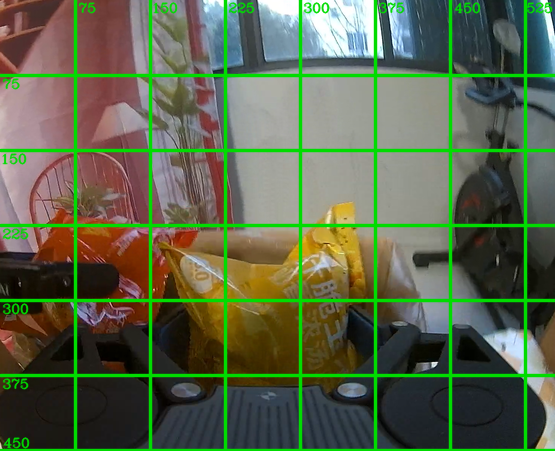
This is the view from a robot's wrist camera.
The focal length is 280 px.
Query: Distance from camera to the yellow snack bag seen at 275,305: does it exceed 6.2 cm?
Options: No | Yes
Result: Yes
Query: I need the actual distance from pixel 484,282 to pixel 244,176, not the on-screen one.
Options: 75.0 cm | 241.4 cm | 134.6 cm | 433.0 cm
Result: 134.6 cm
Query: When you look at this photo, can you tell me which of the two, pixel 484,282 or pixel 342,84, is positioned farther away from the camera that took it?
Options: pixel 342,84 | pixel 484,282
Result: pixel 342,84
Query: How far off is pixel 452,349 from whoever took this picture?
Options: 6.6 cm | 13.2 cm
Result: 6.6 cm
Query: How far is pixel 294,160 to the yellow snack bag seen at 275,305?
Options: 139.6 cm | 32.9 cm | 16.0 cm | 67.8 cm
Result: 139.6 cm
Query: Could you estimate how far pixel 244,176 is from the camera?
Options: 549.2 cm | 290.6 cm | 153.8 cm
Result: 153.8 cm
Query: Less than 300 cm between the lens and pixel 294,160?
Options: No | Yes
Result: Yes
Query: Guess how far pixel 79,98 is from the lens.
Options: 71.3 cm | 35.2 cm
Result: 71.3 cm
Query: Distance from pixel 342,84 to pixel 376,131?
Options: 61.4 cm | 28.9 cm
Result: 28.9 cm
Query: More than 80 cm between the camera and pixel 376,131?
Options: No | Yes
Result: Yes
